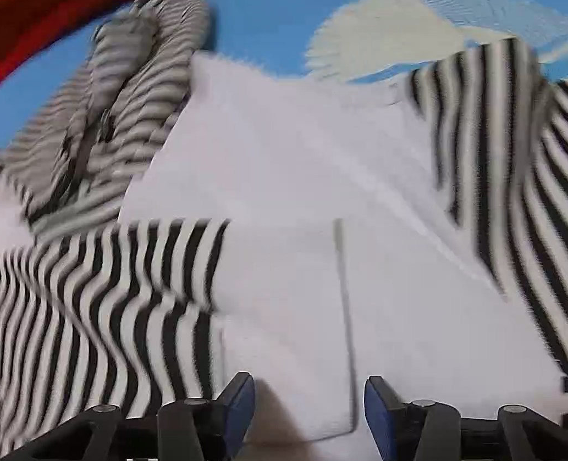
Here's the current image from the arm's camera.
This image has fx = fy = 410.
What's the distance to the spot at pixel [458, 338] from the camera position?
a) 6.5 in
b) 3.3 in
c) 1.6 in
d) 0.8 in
a
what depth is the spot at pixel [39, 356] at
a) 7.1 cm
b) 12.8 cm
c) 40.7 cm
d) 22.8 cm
d
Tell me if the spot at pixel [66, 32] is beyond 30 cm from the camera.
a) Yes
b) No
a
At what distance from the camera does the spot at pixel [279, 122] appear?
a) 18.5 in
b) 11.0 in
b
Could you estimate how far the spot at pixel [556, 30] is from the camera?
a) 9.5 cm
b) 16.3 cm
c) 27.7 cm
c
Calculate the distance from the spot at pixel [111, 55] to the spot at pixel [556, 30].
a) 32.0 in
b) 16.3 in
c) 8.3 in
b
